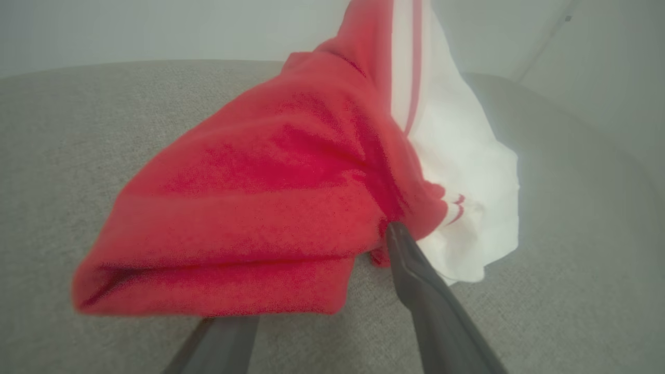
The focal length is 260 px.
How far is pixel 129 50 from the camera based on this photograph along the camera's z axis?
1.111ft

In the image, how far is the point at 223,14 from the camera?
377mm

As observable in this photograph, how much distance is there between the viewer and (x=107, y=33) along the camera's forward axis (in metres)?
0.319

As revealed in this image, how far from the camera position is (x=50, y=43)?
0.286m

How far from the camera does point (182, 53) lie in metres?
0.376

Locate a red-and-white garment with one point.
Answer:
(250, 207)

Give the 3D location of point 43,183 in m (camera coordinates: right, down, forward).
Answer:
(-0.133, -0.011, 0.112)

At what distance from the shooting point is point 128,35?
1.092ft

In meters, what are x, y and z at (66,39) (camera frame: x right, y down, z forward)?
(-0.325, -0.206, 0.292)

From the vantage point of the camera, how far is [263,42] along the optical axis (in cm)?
43.6

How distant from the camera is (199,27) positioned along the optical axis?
37.4 cm
